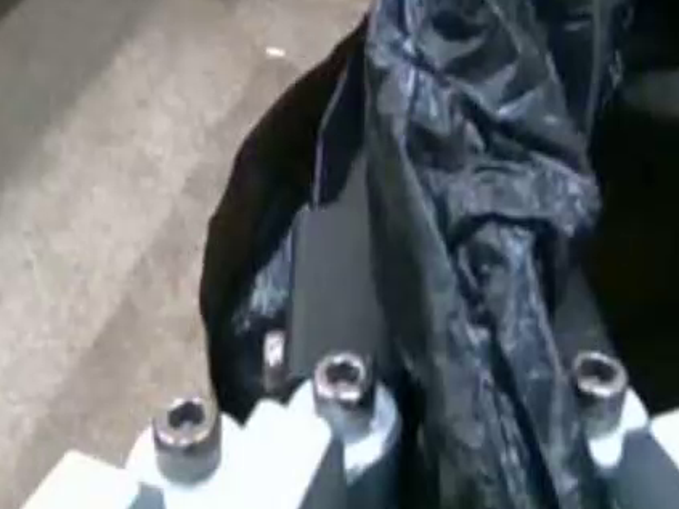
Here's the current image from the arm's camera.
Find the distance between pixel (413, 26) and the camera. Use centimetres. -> 11.8 cm from the camera.
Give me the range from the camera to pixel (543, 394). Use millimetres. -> Pixel (543, 394) sits about 96 mm away.
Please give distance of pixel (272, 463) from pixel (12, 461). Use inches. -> roughly 22.2 in
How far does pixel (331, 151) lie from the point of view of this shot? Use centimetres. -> It's 14.8 cm away.
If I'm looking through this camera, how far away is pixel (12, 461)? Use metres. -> Its depth is about 0.591 m.
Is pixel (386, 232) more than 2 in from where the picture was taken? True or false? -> true
